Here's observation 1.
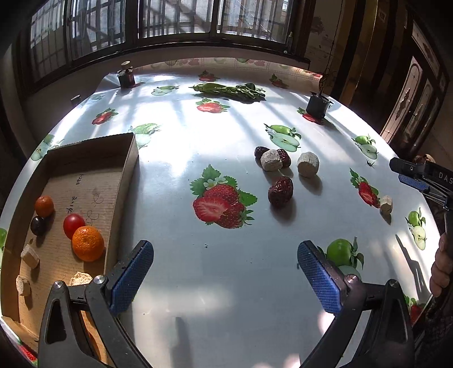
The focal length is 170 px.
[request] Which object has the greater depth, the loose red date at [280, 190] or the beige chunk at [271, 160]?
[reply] beige chunk
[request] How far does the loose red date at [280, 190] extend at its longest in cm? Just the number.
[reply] 3.7
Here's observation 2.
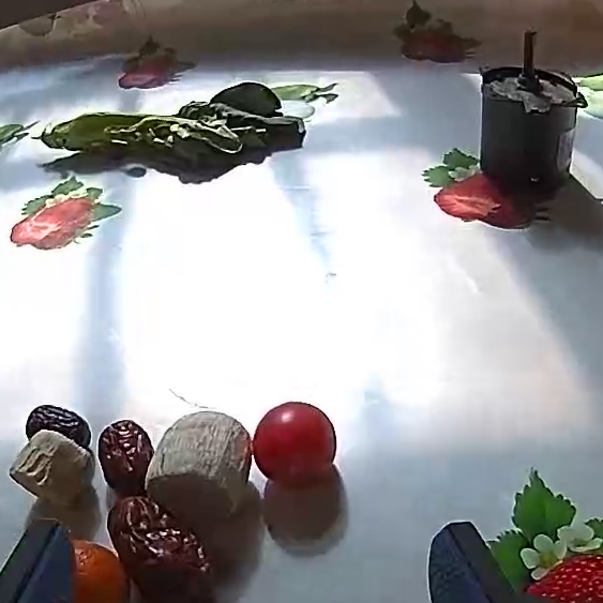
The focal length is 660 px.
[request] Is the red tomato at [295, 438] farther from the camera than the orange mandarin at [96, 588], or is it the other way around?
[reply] red tomato
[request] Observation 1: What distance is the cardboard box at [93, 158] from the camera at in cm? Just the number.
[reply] 21.9
